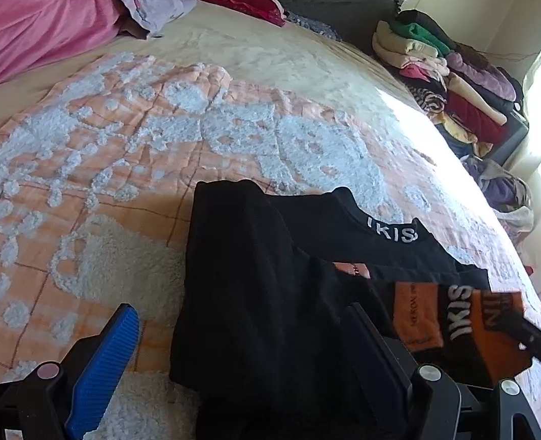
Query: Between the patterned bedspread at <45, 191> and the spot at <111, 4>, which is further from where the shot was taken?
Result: The spot at <111, 4>
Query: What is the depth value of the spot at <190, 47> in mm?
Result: 605 mm
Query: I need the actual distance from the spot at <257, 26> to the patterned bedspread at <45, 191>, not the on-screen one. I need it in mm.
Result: 1105 mm
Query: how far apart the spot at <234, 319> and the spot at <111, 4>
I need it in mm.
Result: 662 mm
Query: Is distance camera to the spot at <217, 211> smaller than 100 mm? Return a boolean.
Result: False
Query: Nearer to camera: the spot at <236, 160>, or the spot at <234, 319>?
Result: The spot at <234, 319>
